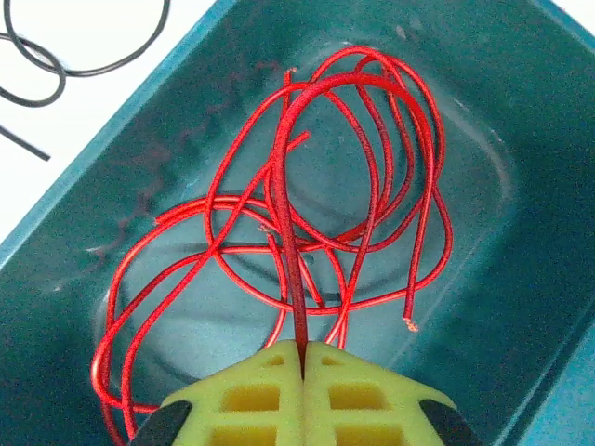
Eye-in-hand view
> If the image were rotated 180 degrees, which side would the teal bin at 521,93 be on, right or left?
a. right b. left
b.
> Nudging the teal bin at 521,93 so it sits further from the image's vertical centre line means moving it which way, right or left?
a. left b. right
b.
